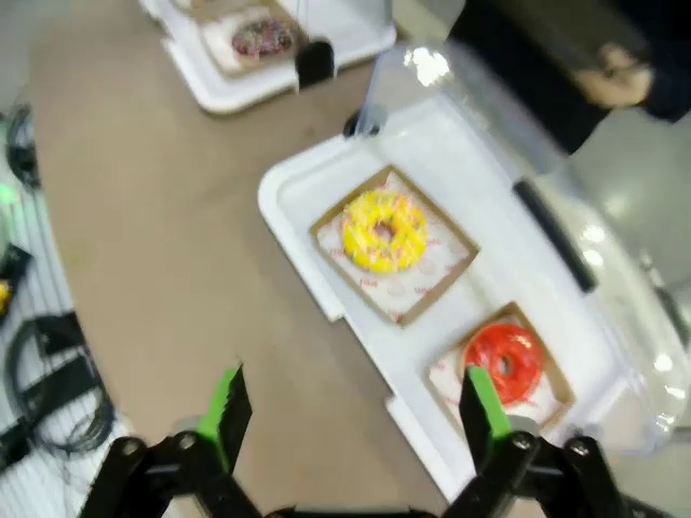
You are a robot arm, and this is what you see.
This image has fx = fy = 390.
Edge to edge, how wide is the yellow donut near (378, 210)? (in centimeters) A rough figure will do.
9 cm

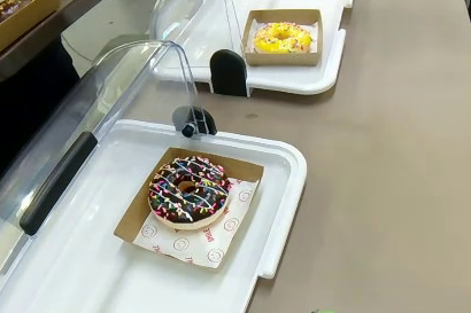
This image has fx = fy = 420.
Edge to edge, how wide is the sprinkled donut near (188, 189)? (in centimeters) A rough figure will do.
9 cm

